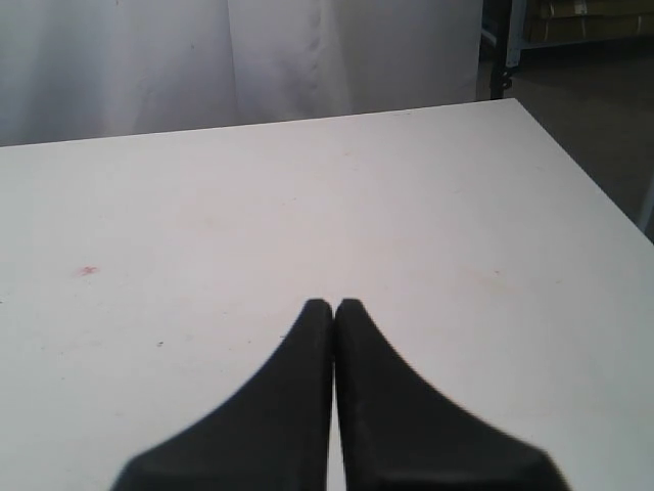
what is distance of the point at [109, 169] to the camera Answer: Its depth is about 0.599 m.
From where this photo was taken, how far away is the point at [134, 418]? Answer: Around 0.316 m.
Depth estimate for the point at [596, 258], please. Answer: Somewhere near 0.404 m.
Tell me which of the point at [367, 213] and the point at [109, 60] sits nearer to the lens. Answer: The point at [367, 213], I think.
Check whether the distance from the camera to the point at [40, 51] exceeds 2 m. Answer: no
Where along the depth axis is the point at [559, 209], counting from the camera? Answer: Depth: 0.463 m.
